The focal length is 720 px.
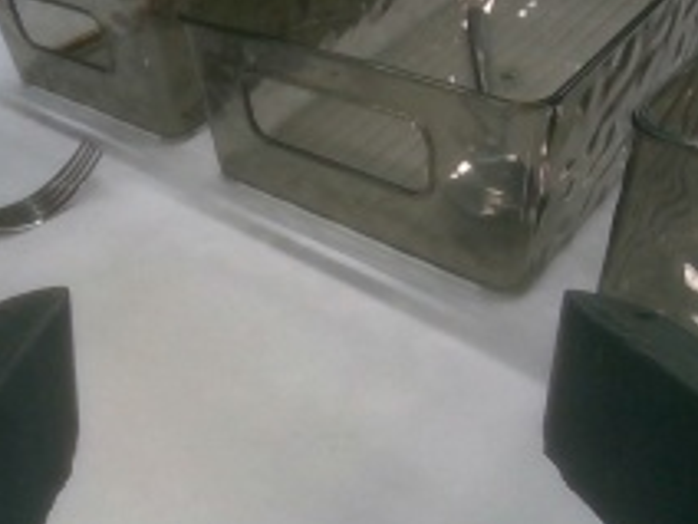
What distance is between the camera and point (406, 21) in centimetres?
40.7

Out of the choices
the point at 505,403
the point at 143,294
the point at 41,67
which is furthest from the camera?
the point at 41,67

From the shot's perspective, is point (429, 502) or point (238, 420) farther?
point (238, 420)

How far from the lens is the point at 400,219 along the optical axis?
0.867ft

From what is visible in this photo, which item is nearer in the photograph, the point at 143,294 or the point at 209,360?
the point at 209,360

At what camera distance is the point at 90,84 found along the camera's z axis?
36.5 centimetres

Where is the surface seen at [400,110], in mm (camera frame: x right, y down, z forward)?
(15, -48, 233)

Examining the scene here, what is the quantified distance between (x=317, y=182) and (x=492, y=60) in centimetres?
14.4

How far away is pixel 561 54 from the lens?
37.3cm

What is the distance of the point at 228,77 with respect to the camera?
276 millimetres

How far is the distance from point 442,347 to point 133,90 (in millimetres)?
202

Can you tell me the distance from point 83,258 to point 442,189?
5.93 inches

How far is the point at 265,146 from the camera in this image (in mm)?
291

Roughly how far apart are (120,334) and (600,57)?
18.2cm

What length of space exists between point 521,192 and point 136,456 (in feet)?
0.474

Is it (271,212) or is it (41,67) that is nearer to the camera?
(271,212)

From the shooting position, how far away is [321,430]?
222 mm

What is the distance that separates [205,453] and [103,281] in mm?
97

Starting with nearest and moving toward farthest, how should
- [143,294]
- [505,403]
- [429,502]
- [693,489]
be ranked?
1. [693,489]
2. [429,502]
3. [505,403]
4. [143,294]

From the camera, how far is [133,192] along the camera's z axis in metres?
0.322

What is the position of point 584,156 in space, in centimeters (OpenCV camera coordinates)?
(7.5, -3.4, 24.7)

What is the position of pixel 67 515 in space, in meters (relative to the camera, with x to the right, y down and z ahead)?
(-0.084, 0.076, 0.203)

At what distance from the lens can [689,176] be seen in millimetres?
187
